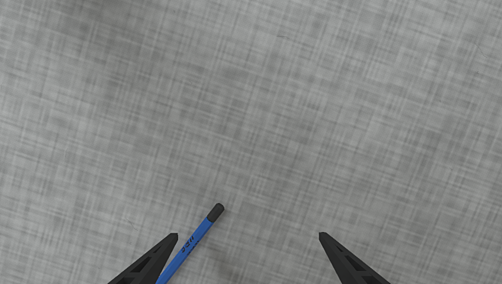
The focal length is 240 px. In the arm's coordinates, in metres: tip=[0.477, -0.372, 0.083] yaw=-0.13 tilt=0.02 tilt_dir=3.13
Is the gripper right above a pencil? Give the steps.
Pencil: at (190, 244)
Spot straight below the gripper: (249, 217)
Error right in the picture ≈ -0.040 m
Error up in the picture ≈ -0.016 m
Picture right, in the arm's axes = (cos(yaw), sin(yaw)) = (cos(-0.13), sin(-0.13)) = (0.992, -0.130)
Picture up, in the arm's axes = (-sin(yaw), cos(yaw)) = (0.130, 0.992)
Move = error right × picture right + error up × picture up = -0.040 × (0.992, -0.130) + (-0.016) × (0.130, 0.992) = (-0.042, -0.011) m
Target = tip + move = (0.477, -0.372) + (-0.042, -0.011) = (0.435, -0.383) m
Distance to move = √((-0.042)² + (-0.011)²) = 0.043 m
Lined up (within 0.02 m)? 0.043 ≥ 0.02, so no
